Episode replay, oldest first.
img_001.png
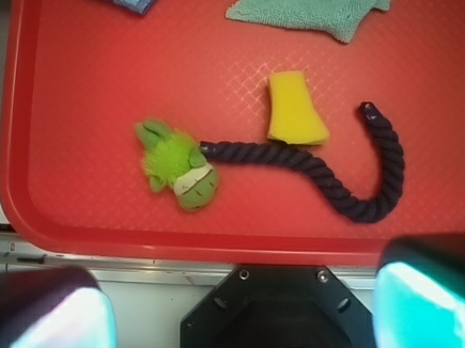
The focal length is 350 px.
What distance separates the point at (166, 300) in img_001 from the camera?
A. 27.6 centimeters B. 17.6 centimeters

A

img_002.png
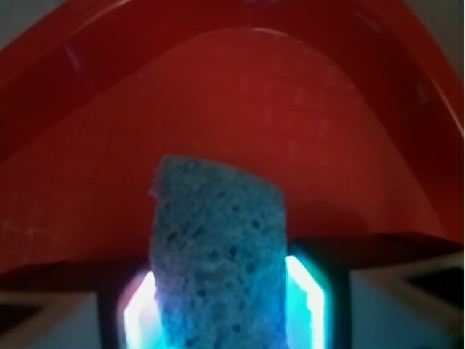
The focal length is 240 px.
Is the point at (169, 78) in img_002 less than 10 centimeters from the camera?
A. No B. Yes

B

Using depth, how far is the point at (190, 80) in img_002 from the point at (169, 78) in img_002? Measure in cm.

0.7 centimeters

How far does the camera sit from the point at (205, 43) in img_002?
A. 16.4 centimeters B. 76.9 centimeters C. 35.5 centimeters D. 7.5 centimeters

D

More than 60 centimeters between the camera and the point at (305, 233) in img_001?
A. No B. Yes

A

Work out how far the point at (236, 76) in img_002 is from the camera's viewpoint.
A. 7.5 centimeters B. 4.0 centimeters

A

